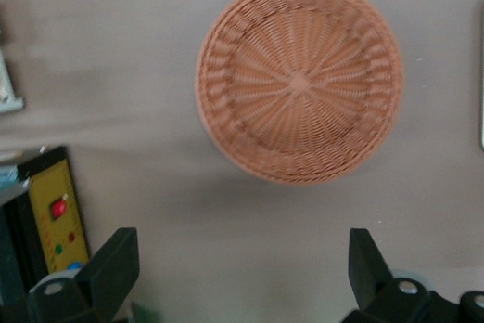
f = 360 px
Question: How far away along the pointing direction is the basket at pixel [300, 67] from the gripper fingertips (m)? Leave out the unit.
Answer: 0.402

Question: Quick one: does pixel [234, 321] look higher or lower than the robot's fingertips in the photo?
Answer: lower

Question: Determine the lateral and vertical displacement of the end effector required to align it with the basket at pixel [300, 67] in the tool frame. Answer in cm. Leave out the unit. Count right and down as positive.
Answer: [5.6, -6.6]

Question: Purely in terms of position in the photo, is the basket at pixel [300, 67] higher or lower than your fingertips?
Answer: higher

